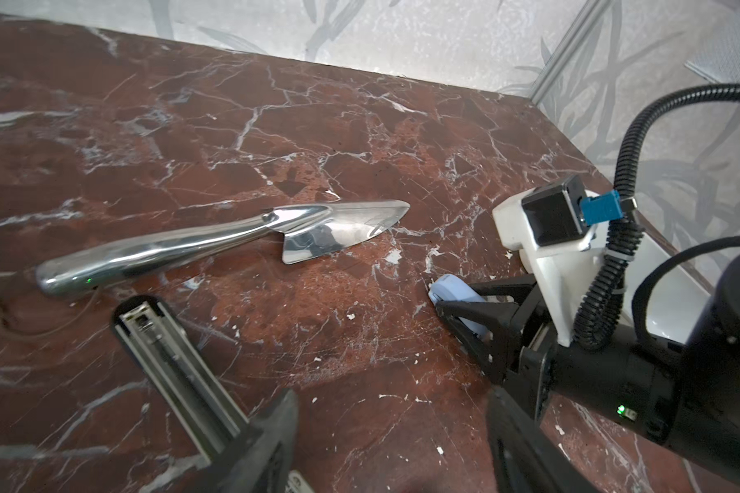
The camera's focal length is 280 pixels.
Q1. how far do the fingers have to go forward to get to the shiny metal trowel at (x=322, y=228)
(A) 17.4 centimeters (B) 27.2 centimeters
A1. A

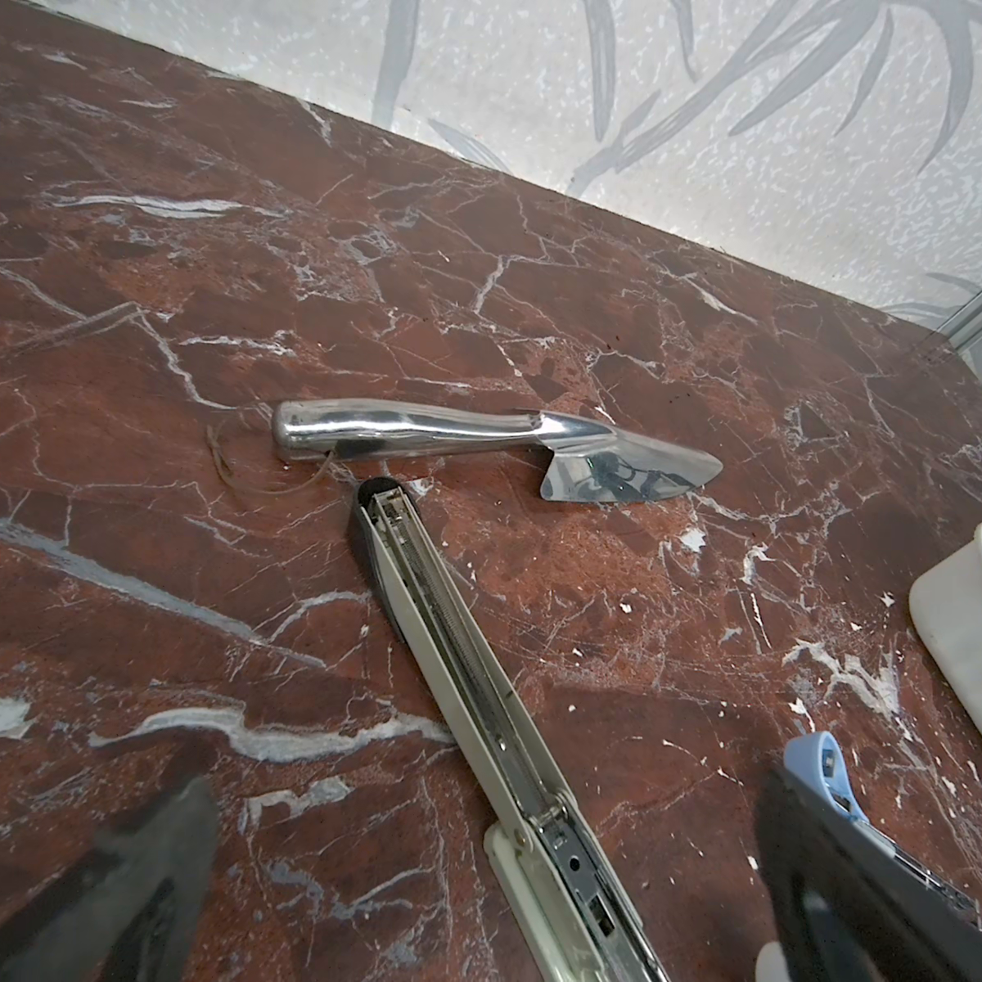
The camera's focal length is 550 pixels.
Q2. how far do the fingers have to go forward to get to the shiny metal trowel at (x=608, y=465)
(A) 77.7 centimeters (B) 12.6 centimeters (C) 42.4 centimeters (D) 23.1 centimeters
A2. D

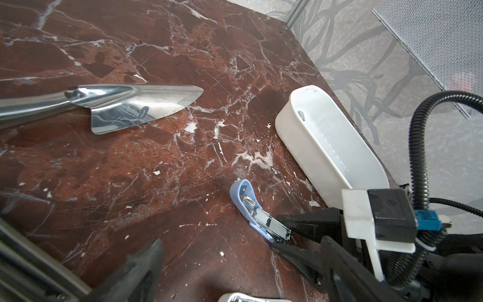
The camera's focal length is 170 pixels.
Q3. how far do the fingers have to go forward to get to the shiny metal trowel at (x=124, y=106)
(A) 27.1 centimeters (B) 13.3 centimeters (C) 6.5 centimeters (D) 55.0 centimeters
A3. B

